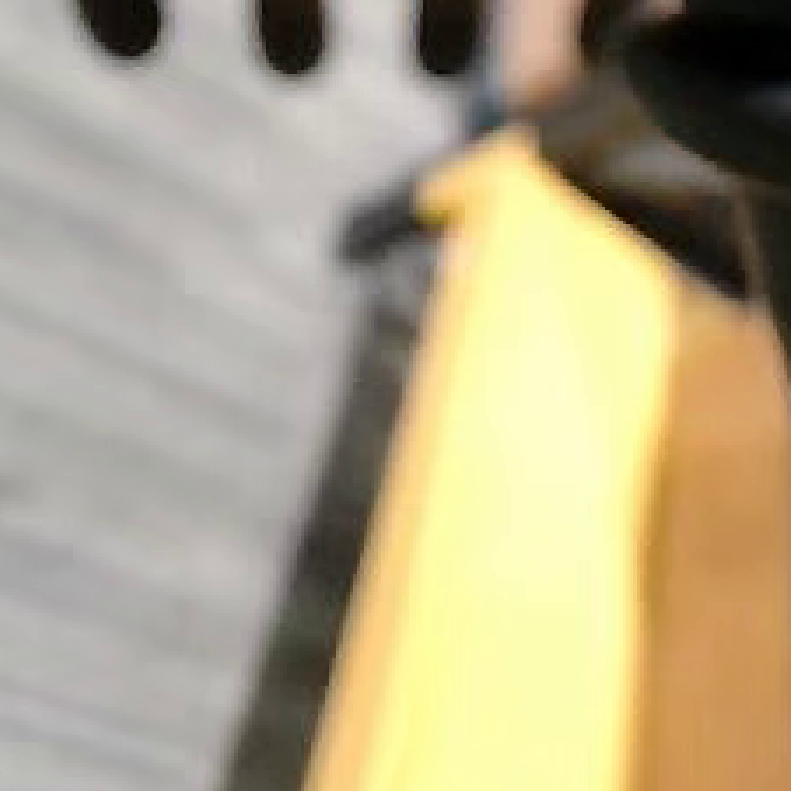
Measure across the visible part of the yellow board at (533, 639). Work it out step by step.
Real span ≈ 16.5 cm
Opposite edges: (354, 601), (645, 664)
Span in pixels = √((645 − 354)² + (664 − 601)²) = 298 px
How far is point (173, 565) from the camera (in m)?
0.679
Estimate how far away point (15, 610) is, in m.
0.615
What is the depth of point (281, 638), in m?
0.708
